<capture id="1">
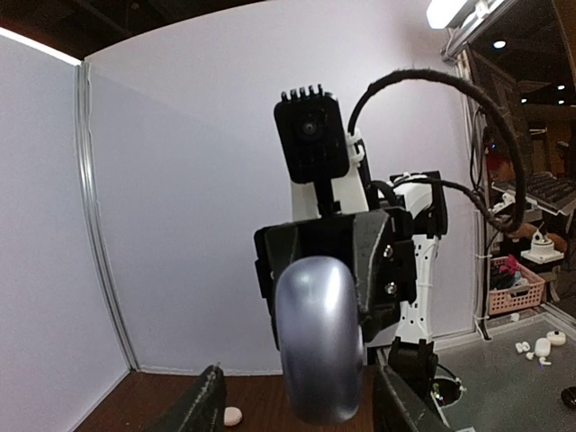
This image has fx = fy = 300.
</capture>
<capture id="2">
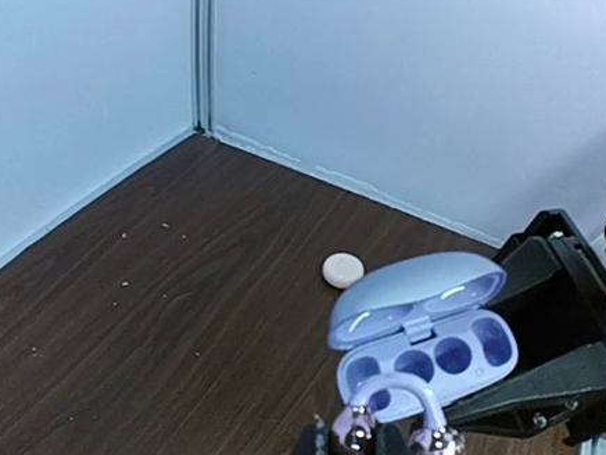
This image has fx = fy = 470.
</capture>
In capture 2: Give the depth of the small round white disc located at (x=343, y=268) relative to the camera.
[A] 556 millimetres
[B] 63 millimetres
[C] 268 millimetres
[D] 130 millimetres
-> A
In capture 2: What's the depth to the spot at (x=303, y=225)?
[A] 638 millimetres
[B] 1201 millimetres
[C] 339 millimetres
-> A
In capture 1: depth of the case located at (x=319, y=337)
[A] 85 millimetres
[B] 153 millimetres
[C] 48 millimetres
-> A
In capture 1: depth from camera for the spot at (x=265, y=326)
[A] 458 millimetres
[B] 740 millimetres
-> B
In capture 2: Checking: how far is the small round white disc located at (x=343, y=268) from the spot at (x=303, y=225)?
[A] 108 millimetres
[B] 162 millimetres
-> A
